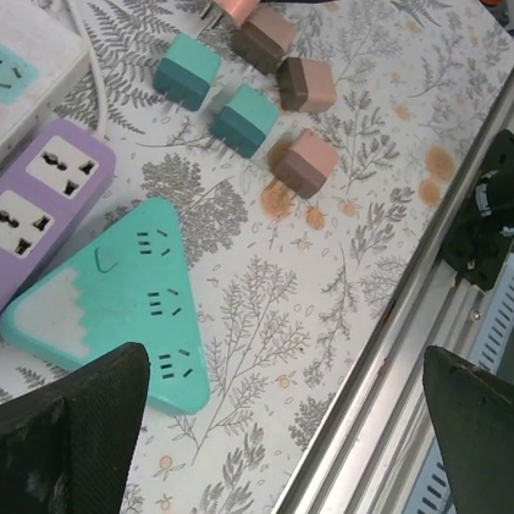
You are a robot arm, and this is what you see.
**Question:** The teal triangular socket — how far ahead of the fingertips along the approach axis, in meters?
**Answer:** Approximately 0.109 meters

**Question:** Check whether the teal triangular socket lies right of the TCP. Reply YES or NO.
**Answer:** NO

